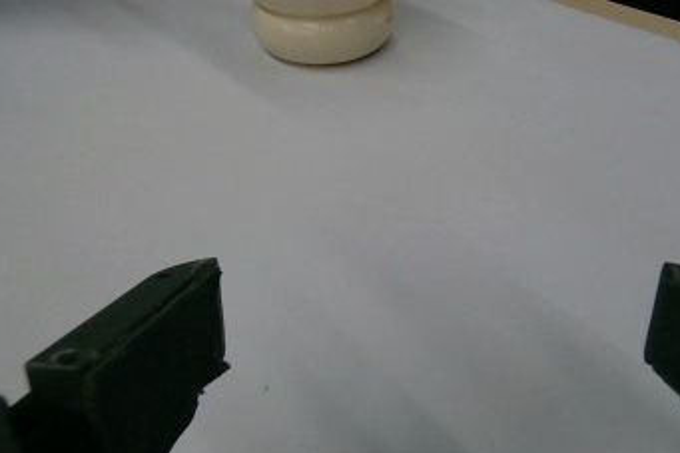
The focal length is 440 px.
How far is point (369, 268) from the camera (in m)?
0.19
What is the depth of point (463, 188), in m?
0.22
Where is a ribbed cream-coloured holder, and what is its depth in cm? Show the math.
Position in the image: (312, 32)
Opposite edges: (256, 31), (389, 31)
Apparent size = 389 − 256 = 133 px
Physical size ≈ 9.2 cm
Depth = focal length × physical size / apparent size = 440 × 9.2 / 133 = 30.4 cm
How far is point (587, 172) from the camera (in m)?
0.23
